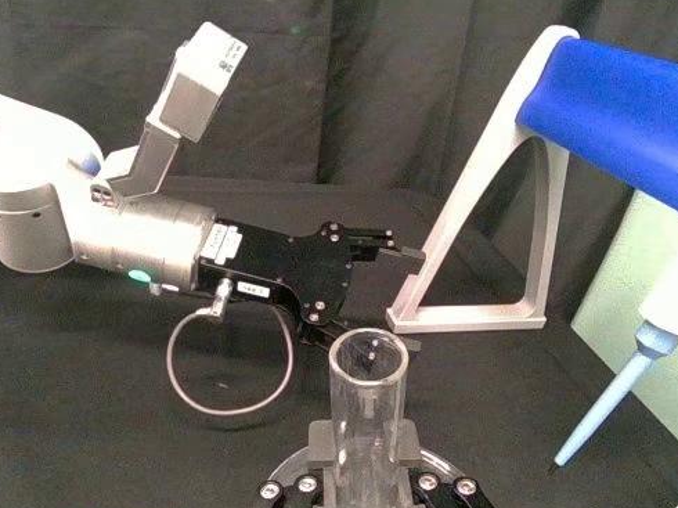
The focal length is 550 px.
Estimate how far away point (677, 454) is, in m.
0.425
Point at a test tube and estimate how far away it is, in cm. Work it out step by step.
Position in the image: (370, 357)
Edge pixels: (334, 438), (397, 438)
Size in pixels = 397 − 334 = 63 px
Actual size ≈ 1.6 cm
Depth = focal length × actual size ÷ size in pixels = 550 × 1.6 ÷ 63 = 14.0 cm
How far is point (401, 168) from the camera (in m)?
0.836
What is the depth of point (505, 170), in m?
0.851
